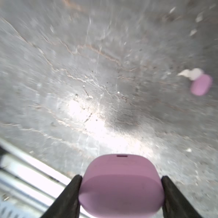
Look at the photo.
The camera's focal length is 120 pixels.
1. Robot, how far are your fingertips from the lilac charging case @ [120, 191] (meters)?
0.011 m
